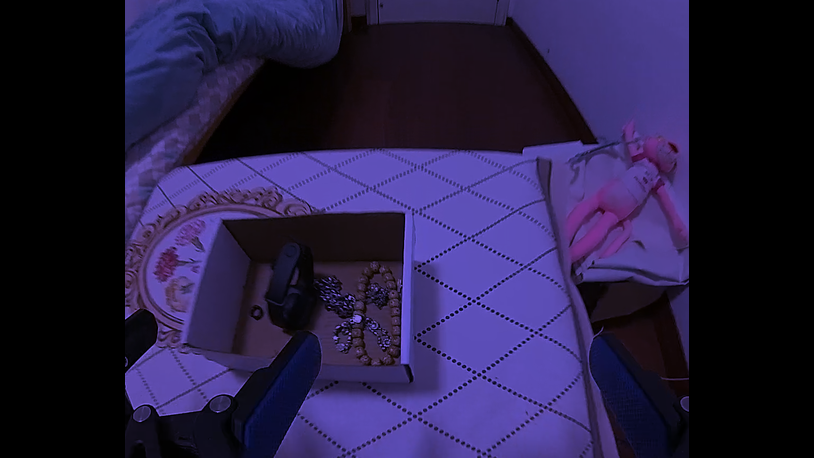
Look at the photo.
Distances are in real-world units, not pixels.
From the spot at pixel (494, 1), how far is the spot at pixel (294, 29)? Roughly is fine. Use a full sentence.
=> The spot at pixel (494, 1) and the spot at pixel (294, 29) sit about 1.6 meters from each other.
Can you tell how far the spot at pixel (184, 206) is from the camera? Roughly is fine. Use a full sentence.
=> The z-distance from the camera to the spot at pixel (184, 206) is 0.4 meters.
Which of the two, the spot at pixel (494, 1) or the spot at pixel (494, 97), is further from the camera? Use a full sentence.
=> Checking the spot at pixel (494, 1) against the spot at pixel (494, 97), the farther from the camera turns out to be the spot at pixel (494, 1).
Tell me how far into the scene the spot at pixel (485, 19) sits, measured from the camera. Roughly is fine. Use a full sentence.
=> The z-distance from the camera to the spot at pixel (485, 19) is 1.8 meters.
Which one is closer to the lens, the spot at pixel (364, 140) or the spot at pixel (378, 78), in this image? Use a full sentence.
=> The spot at pixel (364, 140) and the spot at pixel (378, 78) differ in depth, and the closer of them is the spot at pixel (364, 140).
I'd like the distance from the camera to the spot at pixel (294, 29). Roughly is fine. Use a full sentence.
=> The camera depth at the spot at pixel (294, 29) is 0.8 meters.
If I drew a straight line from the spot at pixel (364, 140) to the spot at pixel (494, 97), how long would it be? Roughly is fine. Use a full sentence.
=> distance from the spot at pixel (364, 140) to the spot at pixel (494, 97) is roughly 0.6 meters
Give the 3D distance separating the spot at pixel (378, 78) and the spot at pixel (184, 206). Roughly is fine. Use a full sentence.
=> As the crow flies, the spot at pixel (378, 78) to the spot at pixel (184, 206) is 1.2 meters.
